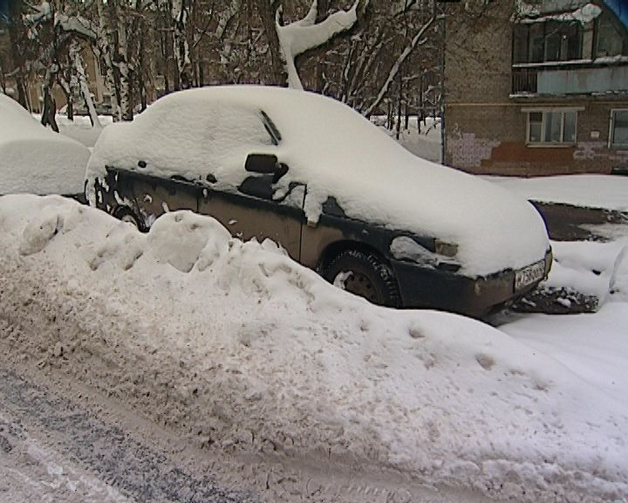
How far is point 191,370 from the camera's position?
3037 millimetres

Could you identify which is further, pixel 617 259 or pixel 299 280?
pixel 617 259

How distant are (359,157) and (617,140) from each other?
1570 centimetres

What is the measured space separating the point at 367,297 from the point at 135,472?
2223 mm

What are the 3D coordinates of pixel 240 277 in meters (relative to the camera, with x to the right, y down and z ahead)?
(-0.41, 0.14, 3.42)

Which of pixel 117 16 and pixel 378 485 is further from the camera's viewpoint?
pixel 117 16

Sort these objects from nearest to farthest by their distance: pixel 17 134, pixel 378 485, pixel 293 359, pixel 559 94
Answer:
pixel 378 485 < pixel 293 359 < pixel 17 134 < pixel 559 94

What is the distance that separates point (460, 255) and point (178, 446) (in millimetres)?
2169

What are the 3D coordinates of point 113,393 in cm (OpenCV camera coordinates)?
(-104, 74, 322)

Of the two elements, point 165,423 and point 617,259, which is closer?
point 165,423

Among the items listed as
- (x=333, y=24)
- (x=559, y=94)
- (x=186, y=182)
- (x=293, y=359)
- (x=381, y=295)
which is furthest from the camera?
(x=559, y=94)

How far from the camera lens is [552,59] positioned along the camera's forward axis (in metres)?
18.8

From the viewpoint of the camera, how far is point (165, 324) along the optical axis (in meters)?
3.30

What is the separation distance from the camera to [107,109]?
41.5 m

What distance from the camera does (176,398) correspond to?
301cm

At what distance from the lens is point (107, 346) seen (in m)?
3.38

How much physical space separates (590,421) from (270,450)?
134 centimetres

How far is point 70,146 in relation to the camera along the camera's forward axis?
7191 millimetres

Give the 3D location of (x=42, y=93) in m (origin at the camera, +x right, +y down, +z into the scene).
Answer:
(-9.22, -5.35, 21.03)

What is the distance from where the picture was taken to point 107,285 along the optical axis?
3.68 meters

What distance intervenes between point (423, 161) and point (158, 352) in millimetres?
3285

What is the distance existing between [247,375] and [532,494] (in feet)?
4.31

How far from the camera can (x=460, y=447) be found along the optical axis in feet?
8.07
